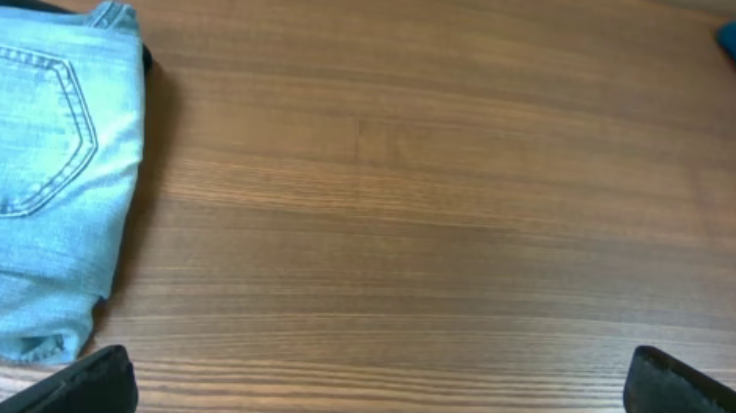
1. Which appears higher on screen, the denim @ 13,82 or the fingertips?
the denim @ 13,82
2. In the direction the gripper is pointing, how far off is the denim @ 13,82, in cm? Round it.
26 cm
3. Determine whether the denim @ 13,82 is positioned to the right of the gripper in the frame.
no
